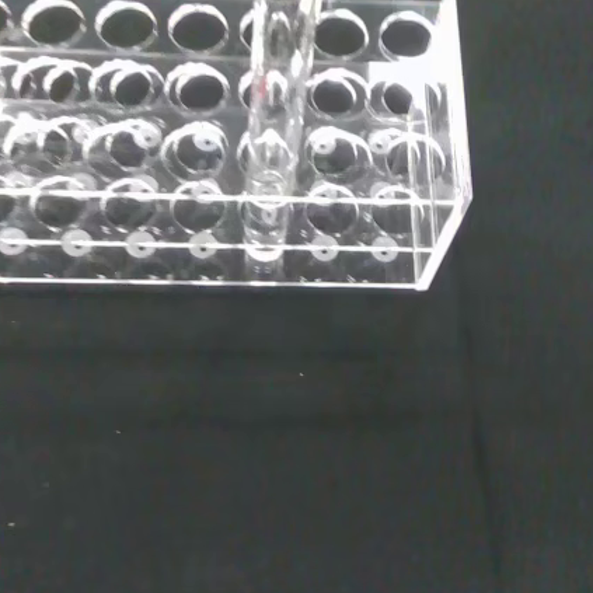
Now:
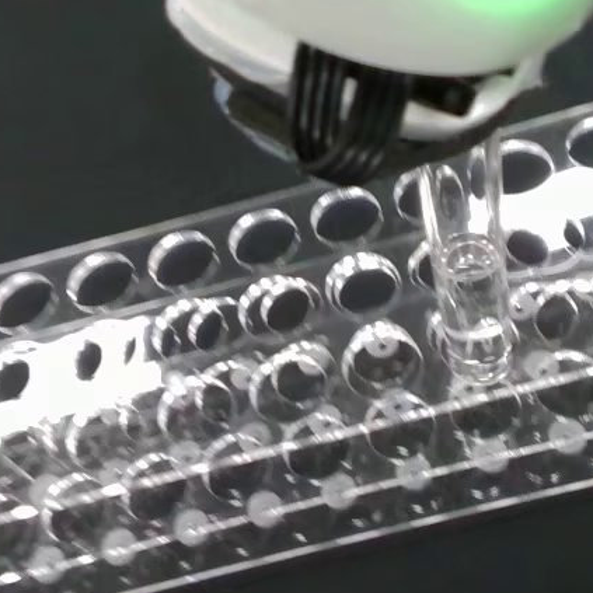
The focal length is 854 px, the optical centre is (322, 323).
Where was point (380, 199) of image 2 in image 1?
[229, 22]
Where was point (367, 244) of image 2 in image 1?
[210, 56]
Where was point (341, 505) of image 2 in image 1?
[139, 255]
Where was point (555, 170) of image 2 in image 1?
[367, 45]
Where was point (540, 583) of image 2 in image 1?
[271, 344]
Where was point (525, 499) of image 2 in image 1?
[282, 284]
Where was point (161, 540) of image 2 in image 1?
out of view
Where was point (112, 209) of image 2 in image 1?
out of view
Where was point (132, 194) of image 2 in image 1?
out of view
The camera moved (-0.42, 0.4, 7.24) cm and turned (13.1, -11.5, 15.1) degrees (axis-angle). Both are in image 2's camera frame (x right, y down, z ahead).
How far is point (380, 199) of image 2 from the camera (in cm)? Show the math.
Match in image 1: (229, 22)
Lens distortion: small
With the camera's turn undone = (229, 22) rotated by (-13.1, 11.5, -15.1) degrees = (354, 239)
Parallax in y = 239 - 199 = 40 px
Pixels from centre = 239 - 323 = -84 px
Depth = (focal length * move down - pixels from centre * move ahead) / parallax = (854 * 0.4 - (-84) * 7.24) / 40 = (341.6 - (-608.16)) / 40 = 949.76 / 40 = 23.7 cm
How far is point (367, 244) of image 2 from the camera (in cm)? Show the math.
Match in image 1: (210, 56)
Lens distortion: small
With the camera's turn undone = (210, 56) rotated by (-13.1, 11.5, -15.1) degrees = (345, 274)
Parallax in y = 274 - 244 = 30 px
Pixels from centre = 274 - 323 = -49 px
Depth = (focal length * move down - pixels from centre * move ahead) / parallax = (854 * 0.4 - (-49) * 7.24) / 30 = (341.6 - (-354.76)) / 30 = 696.36 / 30 = 23.2 cm
